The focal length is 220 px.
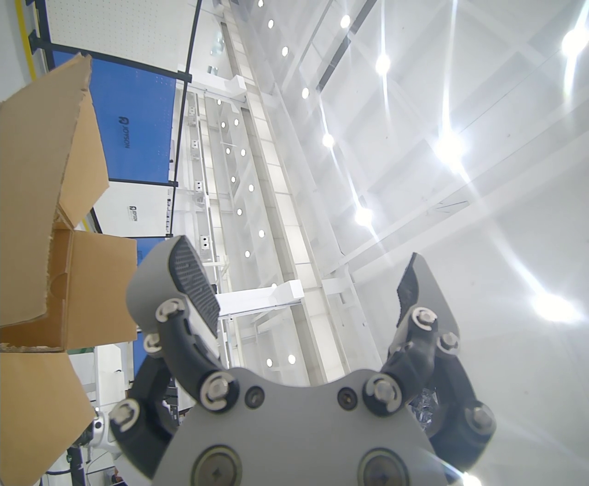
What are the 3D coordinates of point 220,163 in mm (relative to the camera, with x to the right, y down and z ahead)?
(-2622, -2605, 7096)

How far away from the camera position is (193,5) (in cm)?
146.7

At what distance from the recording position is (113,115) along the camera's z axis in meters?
1.97

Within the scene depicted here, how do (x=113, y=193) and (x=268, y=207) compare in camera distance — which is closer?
(x=113, y=193)

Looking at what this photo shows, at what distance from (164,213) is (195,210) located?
130.69 inches

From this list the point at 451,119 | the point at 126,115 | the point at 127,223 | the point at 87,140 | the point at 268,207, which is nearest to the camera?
the point at 87,140

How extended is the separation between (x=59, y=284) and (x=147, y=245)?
13.665 feet

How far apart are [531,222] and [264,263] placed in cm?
500.3

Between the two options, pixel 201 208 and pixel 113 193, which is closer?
pixel 113 193

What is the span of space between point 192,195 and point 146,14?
17.966 ft

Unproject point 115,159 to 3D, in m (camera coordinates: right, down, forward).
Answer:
(-2.091, -0.934, 2.370)

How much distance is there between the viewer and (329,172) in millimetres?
4467

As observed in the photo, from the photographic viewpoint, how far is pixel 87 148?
0.34m

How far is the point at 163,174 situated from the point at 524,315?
4550mm

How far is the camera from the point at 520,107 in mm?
2116

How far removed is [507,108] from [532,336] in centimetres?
252.3

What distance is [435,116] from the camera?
109.19 inches

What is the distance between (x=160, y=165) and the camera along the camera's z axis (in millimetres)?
2611

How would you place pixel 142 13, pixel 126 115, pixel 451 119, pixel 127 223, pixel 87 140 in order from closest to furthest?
pixel 87 140 < pixel 142 13 < pixel 126 115 < pixel 451 119 < pixel 127 223

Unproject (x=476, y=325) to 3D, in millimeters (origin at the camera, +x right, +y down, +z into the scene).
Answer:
(2217, 1052, 2685)

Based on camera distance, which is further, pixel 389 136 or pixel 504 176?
pixel 389 136

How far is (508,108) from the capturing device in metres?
2.21

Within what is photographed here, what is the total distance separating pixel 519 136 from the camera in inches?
85.60
